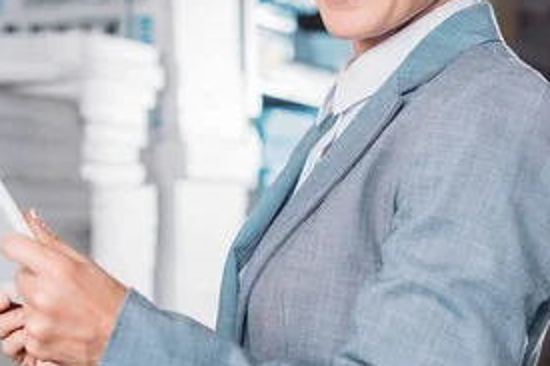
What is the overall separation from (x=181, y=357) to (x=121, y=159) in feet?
4.53

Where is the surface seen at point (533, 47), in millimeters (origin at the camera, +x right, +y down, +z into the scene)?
(980, -518, 5553)

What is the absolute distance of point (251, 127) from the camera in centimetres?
300

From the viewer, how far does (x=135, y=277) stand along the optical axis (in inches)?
97.5

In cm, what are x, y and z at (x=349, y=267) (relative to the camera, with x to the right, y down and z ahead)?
(6, 7, 125)

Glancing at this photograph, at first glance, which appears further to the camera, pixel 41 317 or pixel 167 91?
pixel 167 91

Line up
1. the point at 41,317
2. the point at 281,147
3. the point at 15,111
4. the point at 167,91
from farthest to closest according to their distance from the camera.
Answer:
the point at 281,147 > the point at 167,91 > the point at 15,111 > the point at 41,317

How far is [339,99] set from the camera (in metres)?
1.45

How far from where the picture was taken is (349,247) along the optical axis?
1.25 meters

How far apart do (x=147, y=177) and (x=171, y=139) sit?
0.08 m

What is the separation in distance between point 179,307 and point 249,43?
2.06 ft

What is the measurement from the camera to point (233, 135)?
2.89 m

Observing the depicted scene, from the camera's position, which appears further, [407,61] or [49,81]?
[49,81]

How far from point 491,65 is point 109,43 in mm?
1179

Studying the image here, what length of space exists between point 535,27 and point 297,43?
2409 millimetres

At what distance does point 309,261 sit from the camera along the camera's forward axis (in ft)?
4.17

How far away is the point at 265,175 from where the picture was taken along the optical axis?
10.8 ft

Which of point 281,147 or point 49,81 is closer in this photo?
point 49,81

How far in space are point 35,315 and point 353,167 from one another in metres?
0.32

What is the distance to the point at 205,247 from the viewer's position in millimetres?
2733

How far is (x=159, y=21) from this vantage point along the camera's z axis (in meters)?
2.61

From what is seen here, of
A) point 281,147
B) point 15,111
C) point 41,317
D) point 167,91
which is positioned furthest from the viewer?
point 281,147

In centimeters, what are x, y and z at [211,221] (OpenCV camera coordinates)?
(-12, 7, 277)
